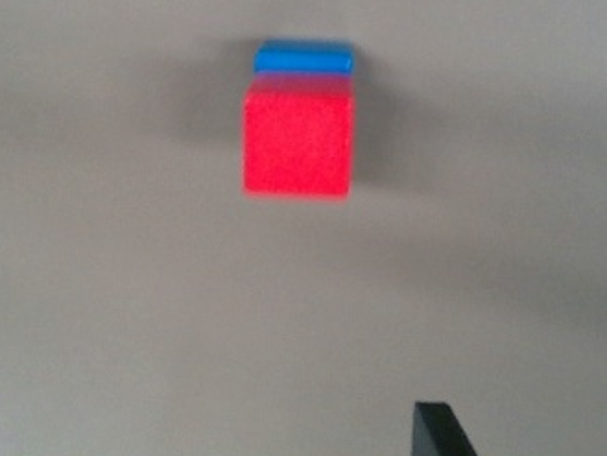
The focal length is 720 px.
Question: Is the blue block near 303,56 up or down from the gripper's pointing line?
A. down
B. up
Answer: B.

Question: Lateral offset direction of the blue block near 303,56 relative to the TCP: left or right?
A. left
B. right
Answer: B.

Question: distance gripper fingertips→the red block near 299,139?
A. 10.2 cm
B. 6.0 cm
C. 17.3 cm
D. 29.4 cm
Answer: C.

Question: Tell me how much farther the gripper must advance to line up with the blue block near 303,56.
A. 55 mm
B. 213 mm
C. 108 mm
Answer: B.

